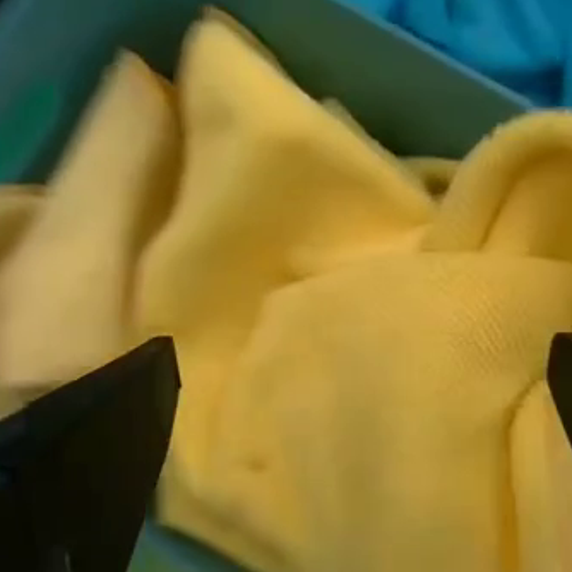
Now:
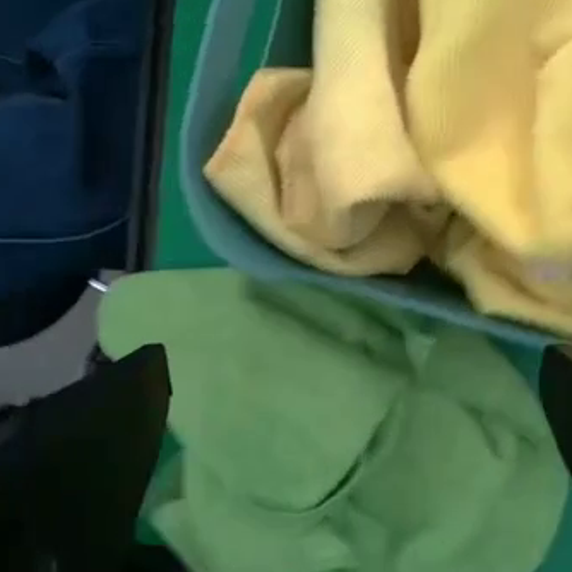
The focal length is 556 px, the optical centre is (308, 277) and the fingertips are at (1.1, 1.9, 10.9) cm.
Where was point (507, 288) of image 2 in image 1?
[193, 506]
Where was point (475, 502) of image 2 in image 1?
out of view
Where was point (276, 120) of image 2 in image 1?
out of view
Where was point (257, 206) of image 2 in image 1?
out of view
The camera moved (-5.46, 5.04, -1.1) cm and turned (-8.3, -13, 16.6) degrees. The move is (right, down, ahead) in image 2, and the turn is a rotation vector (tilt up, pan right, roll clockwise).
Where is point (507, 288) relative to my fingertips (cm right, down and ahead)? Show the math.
In image 1: (193, 506)
Lens distortion: small
Corrected for the turn = (193, 506) rotated by (8.3, 13, -16.6) degrees = (376, 420)
Disparity in y = 420 - 288 = 132 px
Pixels from centre = 420 - 277 = 143 px
Depth = (focal length * move down - pixels from centre * move ahead) / disparity = (556 * 5.04 - 143 * (-1.1)) / 132 = (2802.24 - (-157.3)) / 132 = 2959.54 / 132 = 22.4 cm
Right of the camera = (x - centre x) * depth / focal length = (507 - 308) * 22.4 / 556 = 8.0 cm
Down from the camera = (y - centre y) * depth / focal length = (288 - 277) * 22.4 / 556 = 0.4 cm
Offset = (right, down, depth) - fingertips = (8.0, 0.4, 22.4) - (1.1, 1.9, 10.9) = (6.9, -1.5, 11.5) cm
Between the fingers? no
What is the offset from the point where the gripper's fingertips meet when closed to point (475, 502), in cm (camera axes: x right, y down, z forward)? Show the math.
In image 1: out of view, so can't triangulate
Depth by eye: about 26.0 cm
Right of the camera = (x - centre x) * depth / focal length = (475 - 308) * 26.0 / 556 = 7.8 cm
Down from the camera = (y - centre y) * depth / focal length = (502 - 277) * 26.0 / 556 = 10.5 cm
Offset = (right, down, depth) - fingertips = (7.8, 10.5, 26.0) - (1.1, 1.9, 10.9) = (6.7, 8.6, 15.1) cm
Between the fingers? no
